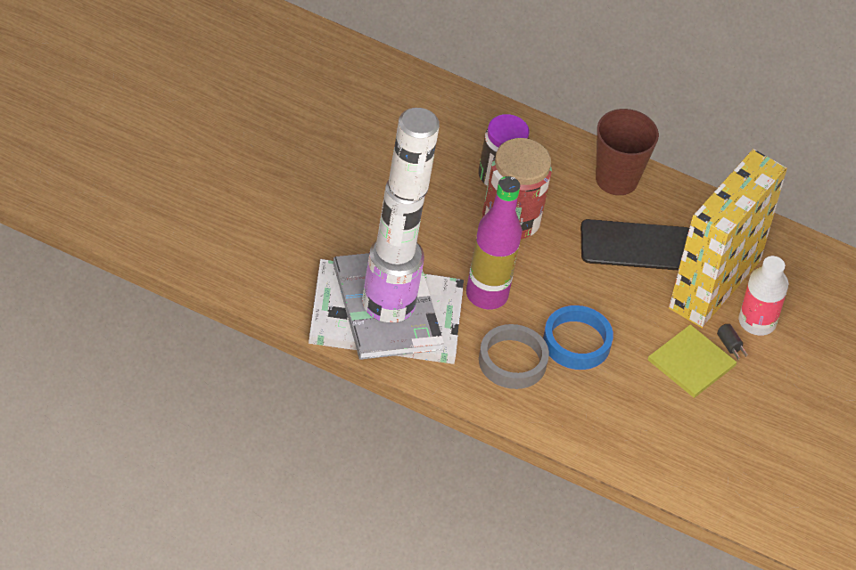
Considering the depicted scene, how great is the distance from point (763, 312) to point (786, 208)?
1.126m

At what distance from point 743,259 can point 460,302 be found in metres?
0.400

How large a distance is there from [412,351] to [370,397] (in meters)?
0.832

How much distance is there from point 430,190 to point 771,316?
1.715 ft

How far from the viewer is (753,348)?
204.02 inches

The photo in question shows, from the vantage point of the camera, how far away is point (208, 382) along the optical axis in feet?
19.321

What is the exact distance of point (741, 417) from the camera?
200.87 inches

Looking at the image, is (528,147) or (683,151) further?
(683,151)

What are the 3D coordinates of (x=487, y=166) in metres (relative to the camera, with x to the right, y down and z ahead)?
(0.084, -0.168, 5.284)

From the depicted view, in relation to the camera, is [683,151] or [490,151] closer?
[490,151]

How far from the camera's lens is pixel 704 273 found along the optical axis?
5.118 meters

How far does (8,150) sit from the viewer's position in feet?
17.245

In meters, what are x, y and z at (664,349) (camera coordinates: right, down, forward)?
(0.327, 0.089, 5.152)

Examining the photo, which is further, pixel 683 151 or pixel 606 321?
pixel 683 151

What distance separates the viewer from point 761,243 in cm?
523.1

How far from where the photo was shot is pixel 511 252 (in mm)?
5086

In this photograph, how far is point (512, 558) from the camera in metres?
5.739
